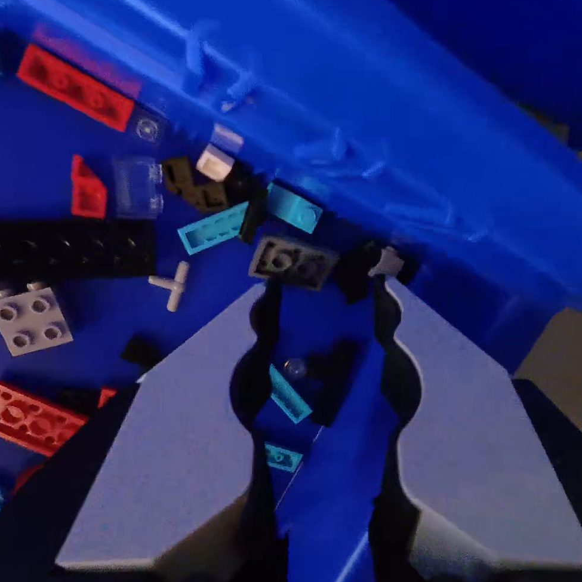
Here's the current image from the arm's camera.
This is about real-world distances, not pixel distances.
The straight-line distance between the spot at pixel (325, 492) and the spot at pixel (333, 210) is 0.097 meters.
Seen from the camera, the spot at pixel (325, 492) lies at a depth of 0.163 meters.
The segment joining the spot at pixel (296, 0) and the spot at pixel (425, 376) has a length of 0.068 meters.
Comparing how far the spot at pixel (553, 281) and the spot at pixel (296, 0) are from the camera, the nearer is the spot at pixel (296, 0).
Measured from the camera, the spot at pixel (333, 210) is 0.142 meters away.
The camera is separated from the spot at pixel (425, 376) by 0.092 meters.
